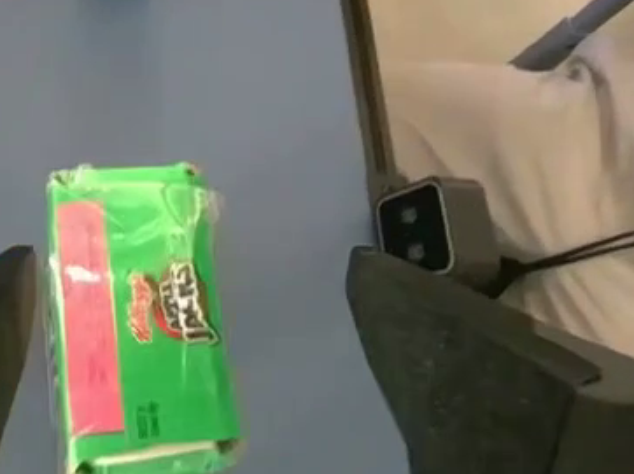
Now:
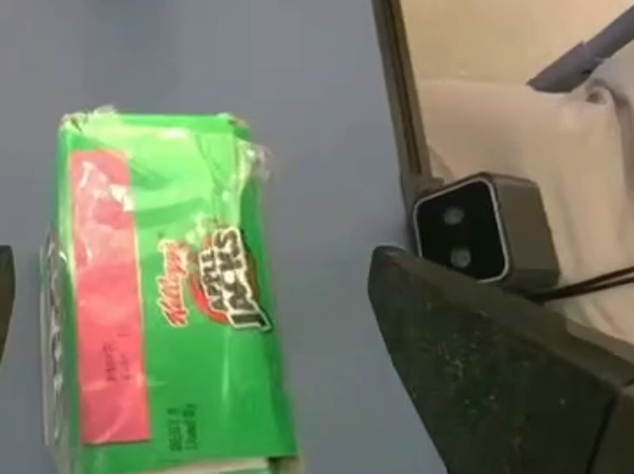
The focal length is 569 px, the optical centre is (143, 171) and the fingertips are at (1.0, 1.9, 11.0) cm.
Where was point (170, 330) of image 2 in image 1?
[137, 345]
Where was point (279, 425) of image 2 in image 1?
[224, 416]
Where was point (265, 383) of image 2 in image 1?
[213, 385]
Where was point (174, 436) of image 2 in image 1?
[142, 427]
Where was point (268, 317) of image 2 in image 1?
[217, 332]
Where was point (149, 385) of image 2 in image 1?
[123, 389]
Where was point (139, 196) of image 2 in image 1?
[111, 239]
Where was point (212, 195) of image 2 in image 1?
[171, 236]
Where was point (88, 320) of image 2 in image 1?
[73, 341]
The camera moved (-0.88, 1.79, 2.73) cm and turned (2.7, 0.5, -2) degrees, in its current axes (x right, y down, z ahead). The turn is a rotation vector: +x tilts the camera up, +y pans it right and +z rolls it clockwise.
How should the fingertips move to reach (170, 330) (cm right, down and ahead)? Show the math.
Same point in image 1: (137, 345)
Lens distortion: small
Corrected for the turn = (137, 345) rotated by (-2.7, -0.5, 2) degrees = (125, 374)
Disparity in x = 125 - 170 = -45 px
Pixels from centre = 125 - 143 = -18 px
Depth = (focal length * move right - pixels from centre * move ahead) / disparity = (569 * (-0.88) - (-18) * 2.73) / (-45) = (-500.72 - (-49.14)) / (-45) = -451.58 / (-45) = 10.0 cm
Right of the camera = (x - centre x) * depth / focal length = (170 - 143) * 10.0 / 569 = 0.5 cm
Down from the camera = (y - centre y) * depth / focal length = (330 - 171) * 10.0 / 569 = 2.8 cm
Offset = (right, down, depth) - fingertips = (0.5, 2.8, 10.0) - (1.0, 1.9, 11.0) = (-0.5, 0.9, -1.0) cm
Between the fingers? yes
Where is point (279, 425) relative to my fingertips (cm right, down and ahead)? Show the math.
Same point in image 1: (224, 416)
Lens distortion: small
Corrected for the turn = (224, 416) rotated by (-2.7, -0.5, 2) degrees = (211, 451)
Disparity in x = 211 - 279 = -68 px
Pixels from centre = 211 - 143 = 68 px
Depth = (focal length * move right - pixels from centre * move ahead) / disparity = (569 * (-0.88) - 68 * 2.73) / (-68) = (-500.72 - 185.64) / (-68) = -686.36 / (-68) = 10.1 cm
Right of the camera = (x - centre x) * depth / focal length = (279 - 143) * 10.1 / 569 = 2.4 cm
Down from the camera = (y - centre y) * depth / focal length = (425 - 171) * 10.1 / 569 = 4.5 cm
Offset = (right, down, depth) - fingertips = (2.4, 4.5, 10.1) - (1.0, 1.9, 11.0) = (1.4, 2.6, -0.9) cm
Between the fingers? no
